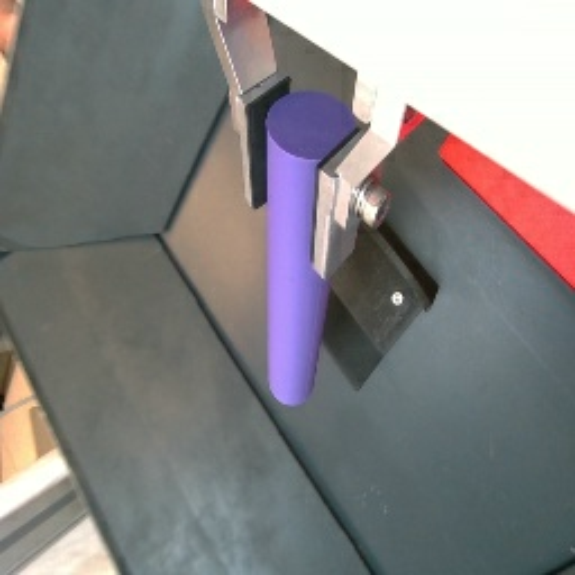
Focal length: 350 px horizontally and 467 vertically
Q1. Tell me which of the peg at pixel x=295, y=261 and the red board at pixel x=528, y=216 sits nearer to the lens.
A1. the peg

Q2. Depth order question: does the spot at pixel x=183, y=180 come after the dark fixture at pixel x=380, y=315 going away from the camera? Return a boolean.
A2. true

Q3. What distance is the spot at pixel x=488, y=479 from the camera at? Roughly is fine.
A3. 13 inches

Q4. What depth would a depth sensor at the camera report for the spot at pixel x=252, y=416? Roughly is fine.
A4. 17 inches

Q5. Of the spot at pixel x=567, y=367 and the spot at pixel x=369, y=387, which lies nearer to the camera?
A5. the spot at pixel x=567, y=367

